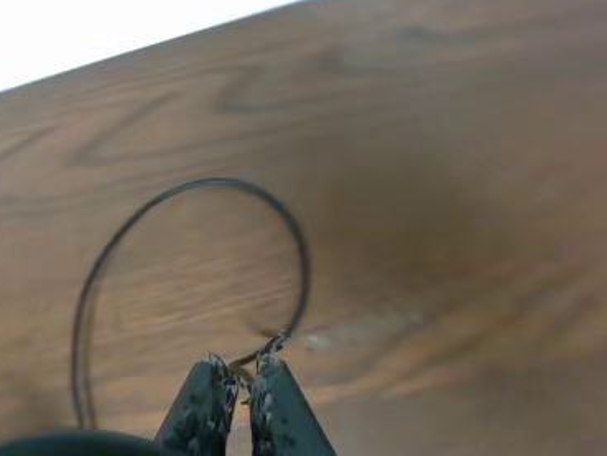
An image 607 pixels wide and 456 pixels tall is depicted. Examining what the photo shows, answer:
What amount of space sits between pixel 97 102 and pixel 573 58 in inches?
15.51

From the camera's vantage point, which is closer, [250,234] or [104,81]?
[250,234]

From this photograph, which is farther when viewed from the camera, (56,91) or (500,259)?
(56,91)

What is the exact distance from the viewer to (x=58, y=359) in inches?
14.52

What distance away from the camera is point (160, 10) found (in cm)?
45.5

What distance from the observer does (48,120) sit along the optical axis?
1.515ft

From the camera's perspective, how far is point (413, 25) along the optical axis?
1.532ft

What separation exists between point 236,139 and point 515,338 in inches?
9.78

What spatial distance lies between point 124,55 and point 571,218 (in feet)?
1.30

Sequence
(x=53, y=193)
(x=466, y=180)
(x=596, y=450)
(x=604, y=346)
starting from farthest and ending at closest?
(x=53, y=193), (x=466, y=180), (x=604, y=346), (x=596, y=450)

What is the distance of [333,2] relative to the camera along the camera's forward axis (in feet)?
1.60

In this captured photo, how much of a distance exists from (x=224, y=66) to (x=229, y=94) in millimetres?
32

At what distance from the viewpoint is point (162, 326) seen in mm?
373

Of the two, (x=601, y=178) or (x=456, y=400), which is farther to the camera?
(x=601, y=178)

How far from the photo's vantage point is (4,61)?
453 mm

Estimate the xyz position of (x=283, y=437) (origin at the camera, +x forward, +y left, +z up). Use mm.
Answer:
(72, 3, -28)

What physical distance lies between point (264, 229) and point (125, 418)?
16.4 centimetres

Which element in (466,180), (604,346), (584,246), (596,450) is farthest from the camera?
(466,180)

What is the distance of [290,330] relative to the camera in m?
0.37

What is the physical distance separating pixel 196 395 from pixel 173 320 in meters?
0.31

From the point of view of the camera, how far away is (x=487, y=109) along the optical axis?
425 millimetres

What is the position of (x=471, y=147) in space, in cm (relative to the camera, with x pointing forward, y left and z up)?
(41.3, -12.2, 6.0)

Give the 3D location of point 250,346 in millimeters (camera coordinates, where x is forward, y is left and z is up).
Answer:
(363, 37, -81)
